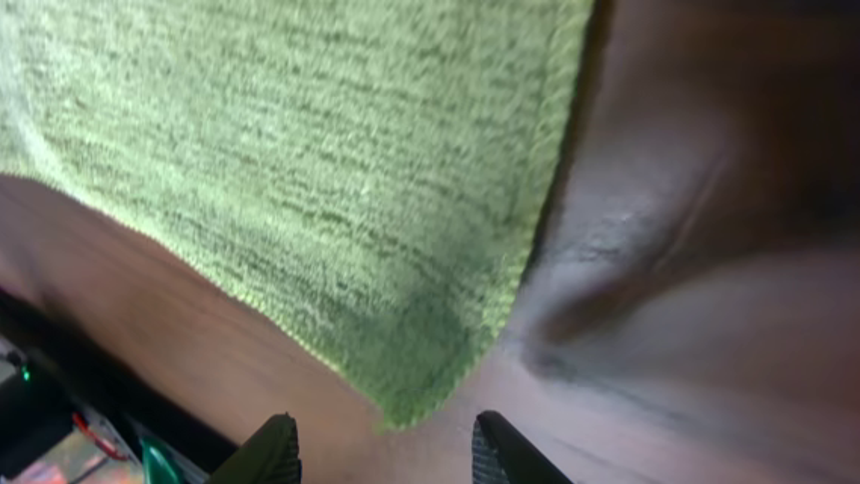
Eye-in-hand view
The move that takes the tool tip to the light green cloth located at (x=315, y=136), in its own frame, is one centimetre left, six centimetres up and three centimetres forward.
